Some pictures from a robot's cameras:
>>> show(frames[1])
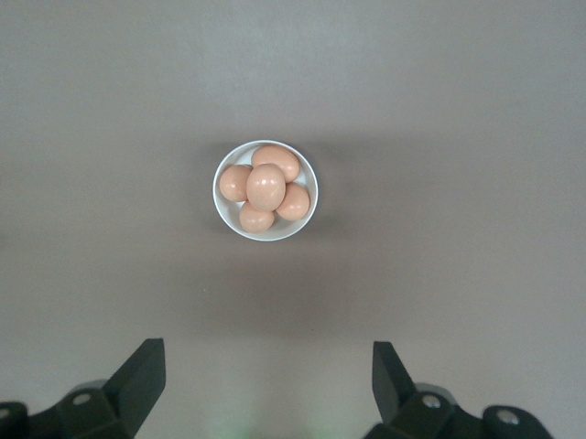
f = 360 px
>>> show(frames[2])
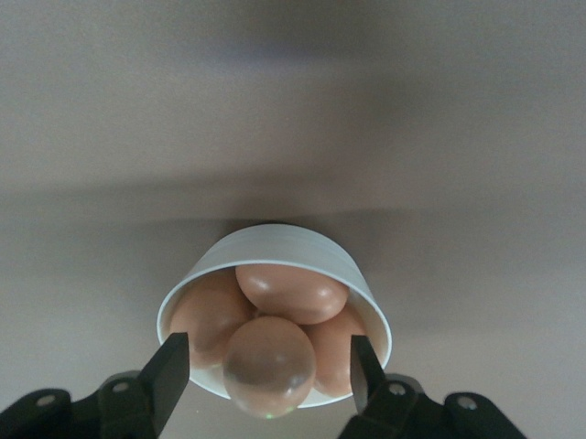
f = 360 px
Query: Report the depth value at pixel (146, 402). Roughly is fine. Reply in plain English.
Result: The camera depth at pixel (146, 402) is 11 cm.
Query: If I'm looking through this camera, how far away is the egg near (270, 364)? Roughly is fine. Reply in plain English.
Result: The camera sees the egg near (270, 364) at a depth of 15 cm.
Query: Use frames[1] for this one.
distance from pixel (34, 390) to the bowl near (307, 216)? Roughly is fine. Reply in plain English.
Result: Pixel (34, 390) and the bowl near (307, 216) are 53 cm apart.
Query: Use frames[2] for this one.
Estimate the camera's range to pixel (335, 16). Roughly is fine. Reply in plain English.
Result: The camera sees pixel (335, 16) at a depth of 14 cm.
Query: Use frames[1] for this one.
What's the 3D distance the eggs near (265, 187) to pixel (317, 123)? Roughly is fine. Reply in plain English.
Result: The actual distance between the eggs near (265, 187) and pixel (317, 123) is close to 11 cm.
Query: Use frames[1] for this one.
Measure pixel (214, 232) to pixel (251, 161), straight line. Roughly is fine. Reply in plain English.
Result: Pixel (214, 232) and pixel (251, 161) sit about 11 cm from each other.
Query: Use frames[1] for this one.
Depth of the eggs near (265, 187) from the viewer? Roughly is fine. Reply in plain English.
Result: The range from the camera to the eggs near (265, 187) is 37 cm.
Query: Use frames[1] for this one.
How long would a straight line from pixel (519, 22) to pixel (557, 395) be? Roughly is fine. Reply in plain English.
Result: Measured point to point, pixel (519, 22) and pixel (557, 395) are 57 cm apart.
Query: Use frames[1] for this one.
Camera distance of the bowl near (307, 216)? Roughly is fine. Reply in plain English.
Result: The camera depth at the bowl near (307, 216) is 42 cm.
